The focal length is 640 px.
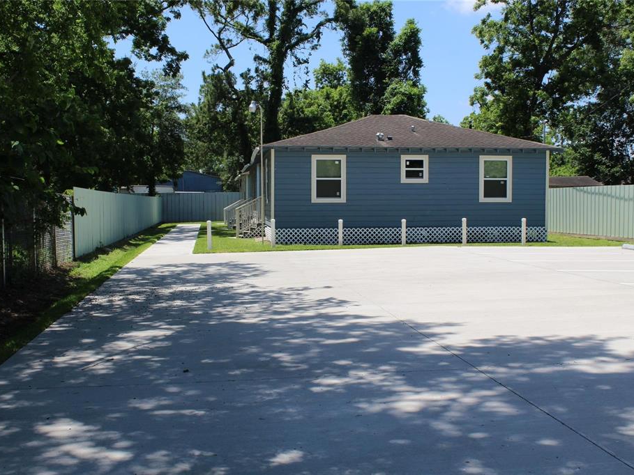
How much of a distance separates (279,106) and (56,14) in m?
29.9

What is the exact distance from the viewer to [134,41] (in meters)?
29.3

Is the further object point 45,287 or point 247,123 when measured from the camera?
point 247,123

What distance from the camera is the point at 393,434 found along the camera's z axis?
432 centimetres

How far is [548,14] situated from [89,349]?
3573cm

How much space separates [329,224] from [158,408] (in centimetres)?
1801

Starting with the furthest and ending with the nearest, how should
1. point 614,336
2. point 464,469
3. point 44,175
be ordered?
point 44,175
point 614,336
point 464,469

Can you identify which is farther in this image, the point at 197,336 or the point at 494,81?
the point at 494,81

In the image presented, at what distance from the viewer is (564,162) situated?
62.1 m

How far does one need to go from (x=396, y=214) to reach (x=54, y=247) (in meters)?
12.6

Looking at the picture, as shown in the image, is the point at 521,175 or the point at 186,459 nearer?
the point at 186,459

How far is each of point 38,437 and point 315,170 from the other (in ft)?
61.1

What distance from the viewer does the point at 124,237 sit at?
84.0 feet

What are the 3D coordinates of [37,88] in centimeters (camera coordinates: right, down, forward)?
(-446, -238, 1024)

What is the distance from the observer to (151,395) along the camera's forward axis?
5.26 m

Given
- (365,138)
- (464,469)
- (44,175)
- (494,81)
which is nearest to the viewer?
(464,469)

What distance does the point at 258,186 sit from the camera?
27.3 m

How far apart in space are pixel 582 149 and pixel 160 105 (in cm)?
3293

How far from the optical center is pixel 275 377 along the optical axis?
5.75 meters

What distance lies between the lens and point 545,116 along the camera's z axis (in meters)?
38.0

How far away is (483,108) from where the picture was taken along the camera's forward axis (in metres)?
39.8

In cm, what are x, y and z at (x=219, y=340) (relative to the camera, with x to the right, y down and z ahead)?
(-112, 118, 729)

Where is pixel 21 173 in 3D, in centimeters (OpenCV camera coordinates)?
(-309, -68, 673)
